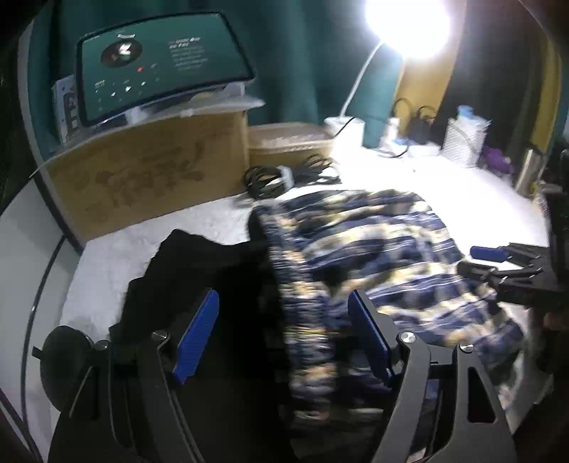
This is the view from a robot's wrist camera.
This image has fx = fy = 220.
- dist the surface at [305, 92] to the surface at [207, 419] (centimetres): 46
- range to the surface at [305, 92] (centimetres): 34
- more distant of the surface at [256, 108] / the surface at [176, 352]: surface at [256, 108]
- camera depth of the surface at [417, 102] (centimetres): 39
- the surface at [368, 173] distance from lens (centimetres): 36
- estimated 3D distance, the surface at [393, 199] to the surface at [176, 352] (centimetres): 22
